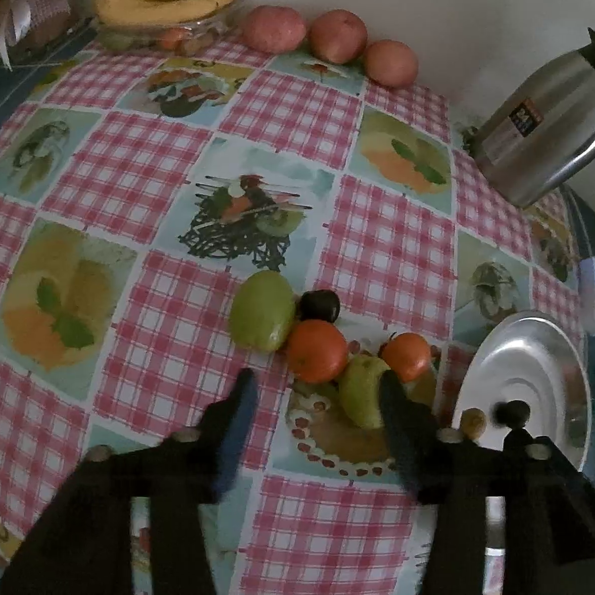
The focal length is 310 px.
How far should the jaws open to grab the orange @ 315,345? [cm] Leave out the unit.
3.6
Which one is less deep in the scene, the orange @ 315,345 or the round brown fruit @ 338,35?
orange
